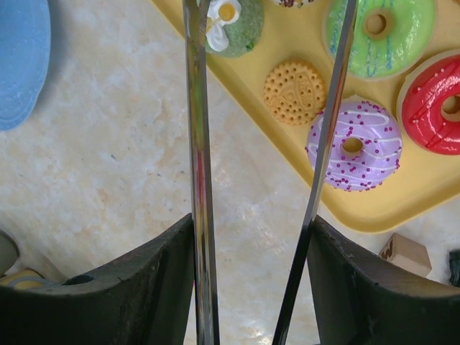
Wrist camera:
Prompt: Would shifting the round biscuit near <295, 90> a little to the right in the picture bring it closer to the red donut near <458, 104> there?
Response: Yes.

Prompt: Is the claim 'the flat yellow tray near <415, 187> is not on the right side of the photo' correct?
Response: No.

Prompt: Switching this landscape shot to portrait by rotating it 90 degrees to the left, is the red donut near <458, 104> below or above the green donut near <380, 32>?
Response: Above.

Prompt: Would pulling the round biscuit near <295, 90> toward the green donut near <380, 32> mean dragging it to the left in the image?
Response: No.

